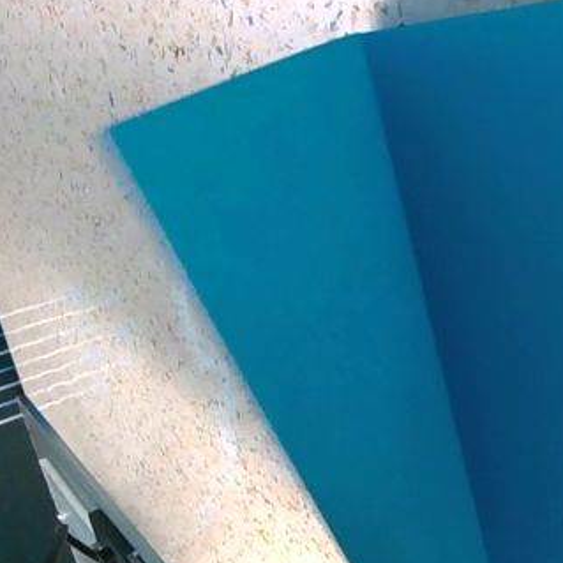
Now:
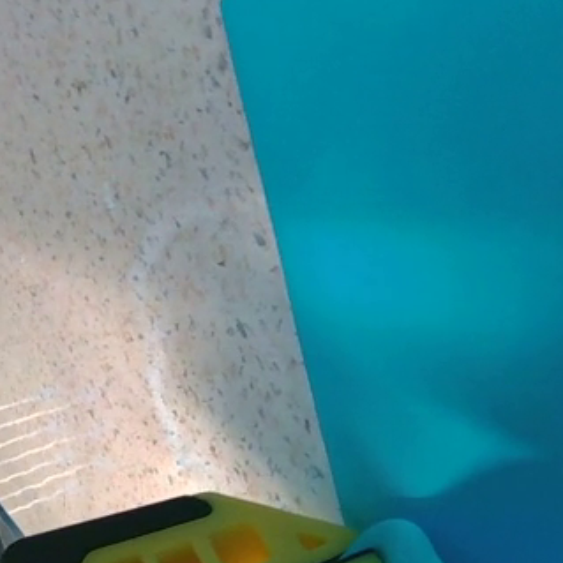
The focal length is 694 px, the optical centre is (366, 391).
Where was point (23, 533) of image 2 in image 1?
[53, 430]
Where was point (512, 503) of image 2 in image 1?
out of view
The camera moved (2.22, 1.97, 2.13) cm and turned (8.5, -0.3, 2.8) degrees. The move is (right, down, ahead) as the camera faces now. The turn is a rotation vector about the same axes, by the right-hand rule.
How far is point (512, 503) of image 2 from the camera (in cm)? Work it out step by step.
Same point in image 1: out of view, so can't triangulate
Depth ~ 11.4 cm
